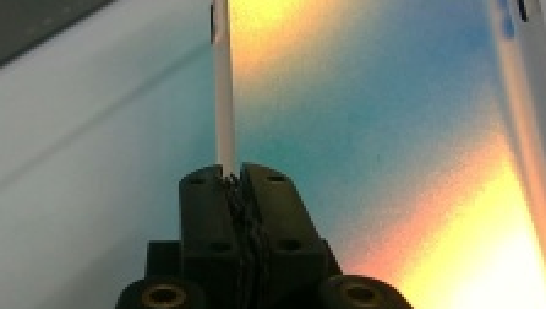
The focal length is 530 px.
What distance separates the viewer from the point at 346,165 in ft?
0.383

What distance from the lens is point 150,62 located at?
0.631 feet

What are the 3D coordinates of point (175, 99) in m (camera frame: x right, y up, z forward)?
(-0.035, 0.019, 0.185)

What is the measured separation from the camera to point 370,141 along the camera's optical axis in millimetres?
119

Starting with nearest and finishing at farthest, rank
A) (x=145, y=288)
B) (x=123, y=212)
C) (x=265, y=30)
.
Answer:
(x=145, y=288), (x=265, y=30), (x=123, y=212)

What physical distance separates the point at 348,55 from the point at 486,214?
0.149 ft

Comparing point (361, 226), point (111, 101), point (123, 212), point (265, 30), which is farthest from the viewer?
point (111, 101)

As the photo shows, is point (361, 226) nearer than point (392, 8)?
Yes

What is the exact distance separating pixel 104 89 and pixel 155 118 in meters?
0.022

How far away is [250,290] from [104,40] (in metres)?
0.143

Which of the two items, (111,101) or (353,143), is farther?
(111,101)

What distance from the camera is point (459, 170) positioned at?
117 millimetres

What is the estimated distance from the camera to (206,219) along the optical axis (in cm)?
8.7

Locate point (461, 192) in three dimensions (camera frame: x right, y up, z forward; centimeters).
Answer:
(3.7, -0.8, 11.5)

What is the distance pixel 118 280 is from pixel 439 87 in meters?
0.097

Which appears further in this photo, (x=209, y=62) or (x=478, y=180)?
(x=209, y=62)

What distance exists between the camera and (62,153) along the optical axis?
16.6cm

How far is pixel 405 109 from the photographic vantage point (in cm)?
12.2

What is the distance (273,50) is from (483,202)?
0.184 feet

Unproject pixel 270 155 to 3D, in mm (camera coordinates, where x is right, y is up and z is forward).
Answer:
(-1, 0, 117)

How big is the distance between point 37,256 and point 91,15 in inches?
3.90

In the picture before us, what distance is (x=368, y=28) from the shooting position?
133mm

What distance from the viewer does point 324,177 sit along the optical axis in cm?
11.6
